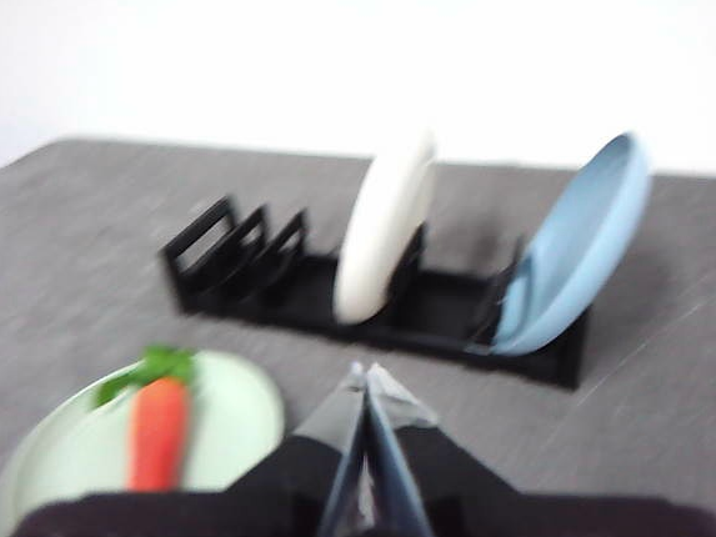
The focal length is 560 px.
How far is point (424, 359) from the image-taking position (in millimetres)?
507

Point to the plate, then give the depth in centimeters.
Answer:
(84, 445), 45.9 centimeters

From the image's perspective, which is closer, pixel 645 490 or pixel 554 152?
pixel 645 490

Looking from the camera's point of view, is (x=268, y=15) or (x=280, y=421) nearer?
(x=280, y=421)

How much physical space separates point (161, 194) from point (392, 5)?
40.9 cm

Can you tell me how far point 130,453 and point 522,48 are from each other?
2.031 ft

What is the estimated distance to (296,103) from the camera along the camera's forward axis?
849 millimetres

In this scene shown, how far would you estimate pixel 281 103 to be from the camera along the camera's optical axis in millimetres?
857

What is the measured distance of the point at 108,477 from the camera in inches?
16.91

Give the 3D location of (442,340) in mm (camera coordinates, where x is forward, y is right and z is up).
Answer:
(491, 74, -63)

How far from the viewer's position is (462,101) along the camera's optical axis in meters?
0.764

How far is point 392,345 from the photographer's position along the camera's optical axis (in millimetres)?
516

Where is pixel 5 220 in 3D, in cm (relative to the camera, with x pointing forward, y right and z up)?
(79.4, -48.8, 6.7)

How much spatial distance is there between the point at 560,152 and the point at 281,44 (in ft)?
1.366

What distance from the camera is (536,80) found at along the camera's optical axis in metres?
0.716

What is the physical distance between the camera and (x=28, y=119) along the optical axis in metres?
1.034

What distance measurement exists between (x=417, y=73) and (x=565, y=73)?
18.8cm

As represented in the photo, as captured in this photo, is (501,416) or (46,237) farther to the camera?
(46,237)
